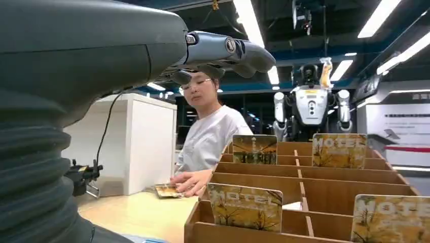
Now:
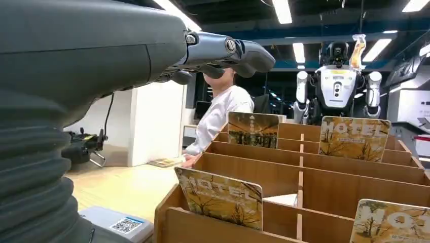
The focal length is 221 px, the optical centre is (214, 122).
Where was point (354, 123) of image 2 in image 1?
[339, 138]
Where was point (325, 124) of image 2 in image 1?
[316, 140]
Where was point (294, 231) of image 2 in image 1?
[305, 231]
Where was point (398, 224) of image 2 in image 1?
[385, 211]
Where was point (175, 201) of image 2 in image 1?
[197, 217]
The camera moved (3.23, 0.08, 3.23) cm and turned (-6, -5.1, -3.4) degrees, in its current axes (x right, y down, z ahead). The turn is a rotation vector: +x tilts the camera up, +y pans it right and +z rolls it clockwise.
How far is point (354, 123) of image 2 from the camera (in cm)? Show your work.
Match in image 1: (339, 138)
Lens distortion: small
With the camera's turn undone = (339, 138) rotated by (6, 5.1, 3.4) degrees = (365, 123)
Shift in x = 365 - 354 = 11 px
Pixels from centre = 365 - 214 = 151 px
Depth = (focal length × move right - pixels from centre × move ahead) / shift = (221 × 3.23 - 151 × 3.23) / 11 = (713.83 - 487.73) / 11 = 226.1 / 11 = 20.6 cm
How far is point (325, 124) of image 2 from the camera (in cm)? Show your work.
Match in image 1: (316, 140)
Lens distortion: small
With the camera's turn undone = (316, 140) rotated by (6, 5.1, 3.4) degrees = (340, 124)
Shift in x = 340 - 325 = 15 px
Pixels from centre = 340 - 214 = 126 px
Depth = (focal length × move right - pixels from centre × move ahead) / shift = (221 × 3.23 - 126 × 3.23) / 15 = (713.83 - 406.98) / 15 = 306.85 / 15 = 20.5 cm
